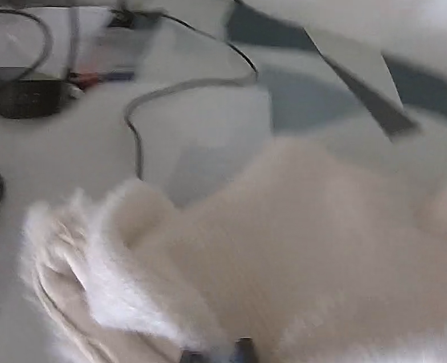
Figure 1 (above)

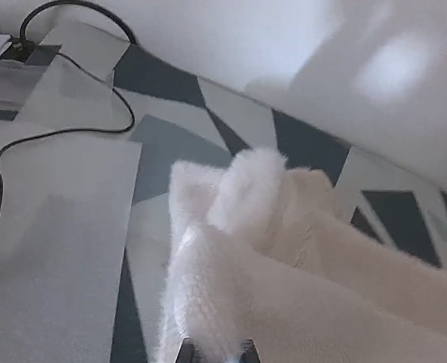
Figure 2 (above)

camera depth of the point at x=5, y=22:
439 millimeters.
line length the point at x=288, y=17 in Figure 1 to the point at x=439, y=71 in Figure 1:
203 millimeters.
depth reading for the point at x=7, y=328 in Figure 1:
184 millimeters.
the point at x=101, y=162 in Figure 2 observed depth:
335 millimeters.
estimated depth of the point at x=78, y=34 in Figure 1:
408 millimeters.
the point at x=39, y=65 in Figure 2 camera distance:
396 millimeters.
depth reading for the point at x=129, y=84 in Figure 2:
433 millimeters.
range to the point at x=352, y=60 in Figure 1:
445 millimeters.
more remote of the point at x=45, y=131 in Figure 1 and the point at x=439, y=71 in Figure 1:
The point at x=439, y=71 in Figure 1.
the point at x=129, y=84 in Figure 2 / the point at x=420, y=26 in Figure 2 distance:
339 millimeters.
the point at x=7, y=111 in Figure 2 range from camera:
339 millimeters.
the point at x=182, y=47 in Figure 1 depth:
407 millimeters.
